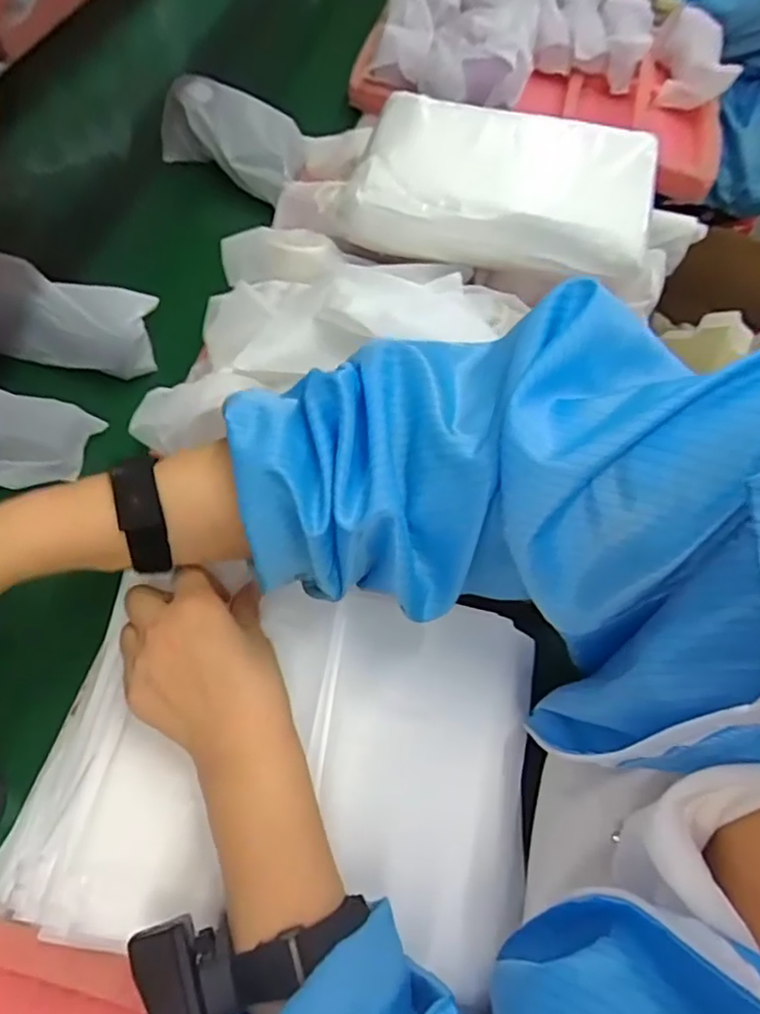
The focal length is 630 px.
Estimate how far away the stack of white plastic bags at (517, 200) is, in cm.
52.0
